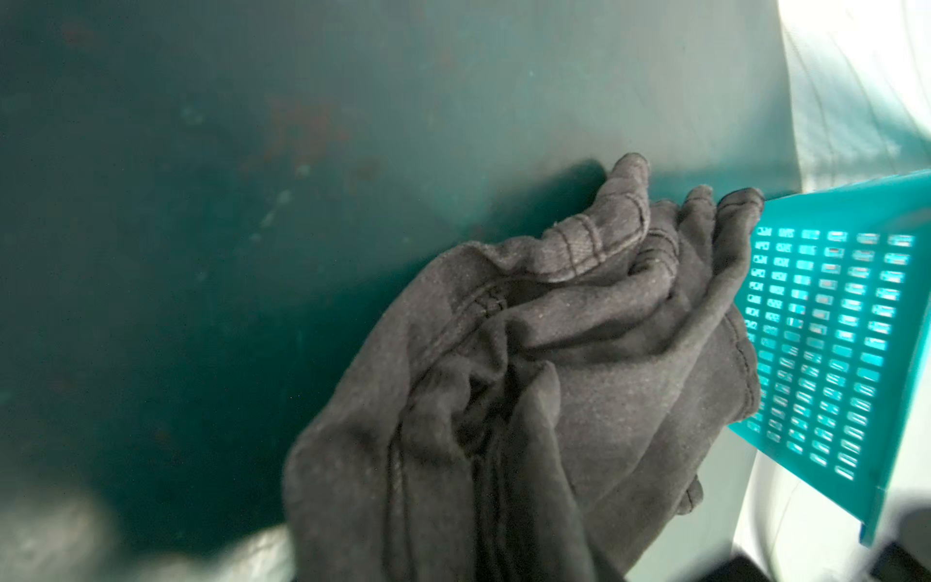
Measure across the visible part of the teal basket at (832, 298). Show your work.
Physical size ≈ 20.7 cm
Edge pixels: (826, 496), (837, 188)
Size in the image = sqrt((837 - 826)^2 + (496 - 188)^2) = 308 px
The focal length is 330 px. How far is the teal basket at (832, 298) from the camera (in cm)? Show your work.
Depth = focal length * physical size / size in the image = 330 * 20.7 / 308 = 22.2 cm
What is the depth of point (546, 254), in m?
0.105
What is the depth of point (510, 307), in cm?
10.3
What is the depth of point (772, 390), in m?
0.260
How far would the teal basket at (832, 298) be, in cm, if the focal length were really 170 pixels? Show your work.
Depth = focal length * physical size / size in the image = 170 * 20.7 / 308 = 11.4 cm
